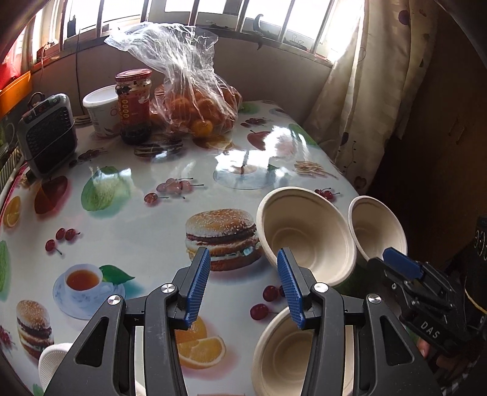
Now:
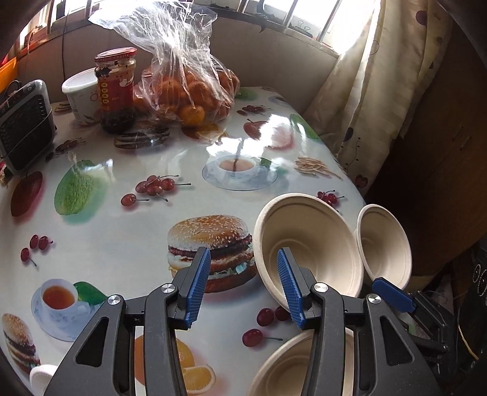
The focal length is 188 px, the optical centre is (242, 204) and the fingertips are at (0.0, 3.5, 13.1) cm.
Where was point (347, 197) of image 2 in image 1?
[343, 193]
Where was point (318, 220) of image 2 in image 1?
[313, 210]
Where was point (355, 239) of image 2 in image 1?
[347, 223]
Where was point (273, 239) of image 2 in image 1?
[274, 227]
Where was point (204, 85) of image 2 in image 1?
[211, 101]
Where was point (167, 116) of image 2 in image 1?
[180, 129]
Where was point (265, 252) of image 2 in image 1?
[268, 237]
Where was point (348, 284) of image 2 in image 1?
[343, 263]
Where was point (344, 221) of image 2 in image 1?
[337, 210]
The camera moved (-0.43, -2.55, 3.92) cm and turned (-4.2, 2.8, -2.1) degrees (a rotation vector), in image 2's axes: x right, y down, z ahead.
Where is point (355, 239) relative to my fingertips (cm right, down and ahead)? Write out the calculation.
Match in image 1: (347, 223)
Lens distortion: significant, but it mostly cancels in the depth
Without the rotation = (347, 223) rotated by (4.2, -2.8, 2.1) degrees = (334, 212)
Shift in y = 212 - 239 = -27 px
Pixels from centre = 212 - 204 = 8 px
Depth = (focal length * move down - pixels from centre * move ahead) / shift = (188 * (-2.55) - 8 * 3.92) / (-27) = (-479.4 - 31.36) / (-27) = -510.76 / (-27) = 18.9 cm
Right of the camera ~ 13.3 cm
Down from the camera ~ 4.1 cm
From the fingertips = (right, down, depth) - fingertips = (13.3, 4.1, 18.9) - (0.0, 3.5, 13.1) = (13.3, 0.6, 5.8) cm
Between the fingers? no
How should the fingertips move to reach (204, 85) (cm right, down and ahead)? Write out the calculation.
Match in image 1: (211, 101)
Lens distortion: too large to triangulate
Depth by eye ~ 25.7 cm
Right of the camera ~ -6.2 cm
Down from the camera ~ -19.5 cm
From the fingertips = (right, down, depth) - fingertips = (-6.2, -19.5, 25.7) - (0.0, 3.5, 13.1) = (-6.2, -23.0, 12.6) cm
Between the fingers? no
